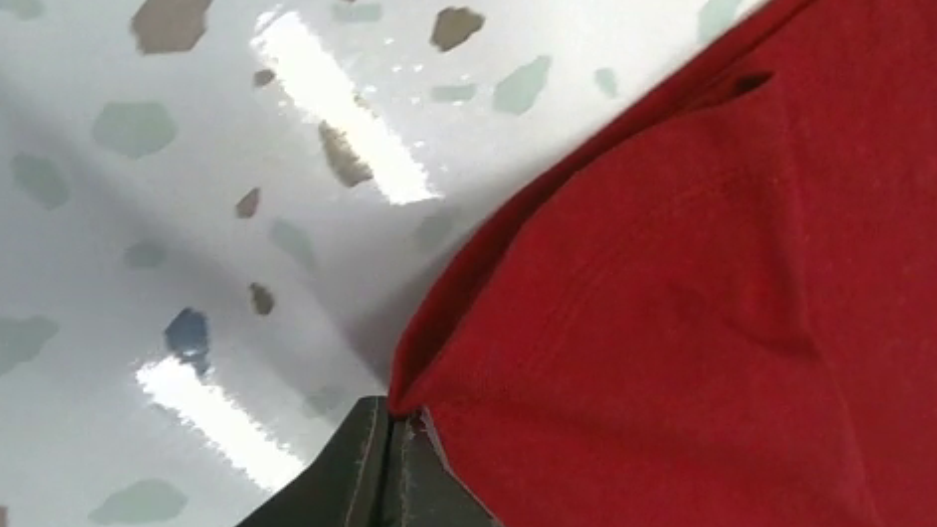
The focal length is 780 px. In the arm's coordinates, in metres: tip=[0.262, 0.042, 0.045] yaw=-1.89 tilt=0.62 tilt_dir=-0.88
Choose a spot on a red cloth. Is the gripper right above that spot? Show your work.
Red cloth: at (747, 347)
Going straight down, the gripper lands at: (339, 343)
Error right in the picture: about 0.103 m
Error up in the picture: about -0.007 m
Picture right, in the arm's axes = (cos(yaw), sin(yaw)) = (cos(-1.89), sin(-1.89)) = (-0.314, -0.949)
Picture up, in the arm's axes = (-sin(yaw), cos(yaw)) = (0.949, -0.314)
Move = error right * picture right + error up * picture up = 0.103 * (-0.314, -0.949) + (-0.007) * (0.949, -0.314) = (-0.039, -0.096) m
New position = tip + move = (0.262, 0.042) + (-0.039, -0.096) = (0.223, -0.054) m
Distance to move = sqrt((-0.039)^2 + (-0.096)^2) = 0.104 m
Lined up (within 0.02 m)? 0.104 >= 0.02, so no
